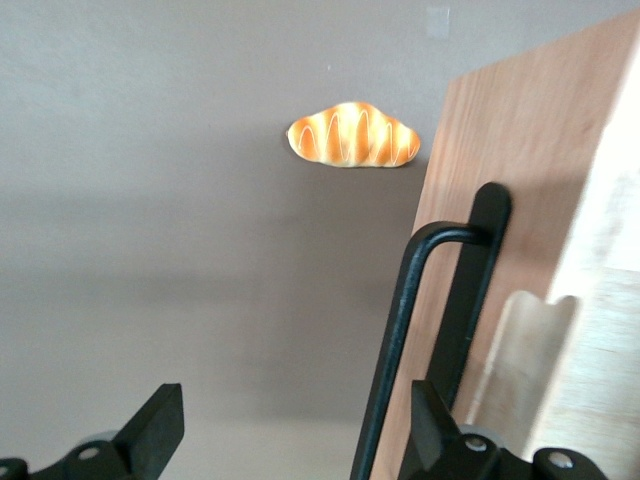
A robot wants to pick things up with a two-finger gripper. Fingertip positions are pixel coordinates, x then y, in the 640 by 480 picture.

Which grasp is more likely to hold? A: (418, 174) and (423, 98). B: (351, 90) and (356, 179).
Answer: B

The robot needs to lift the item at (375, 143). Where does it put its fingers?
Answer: [[352, 176], [354, 93]]

